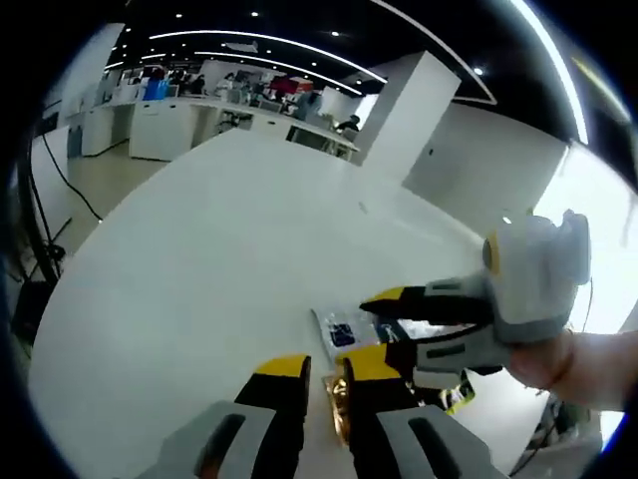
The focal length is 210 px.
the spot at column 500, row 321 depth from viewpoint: 3.6 inches.
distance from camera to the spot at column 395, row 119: 79.1 inches.
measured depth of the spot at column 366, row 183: 28.9 inches.
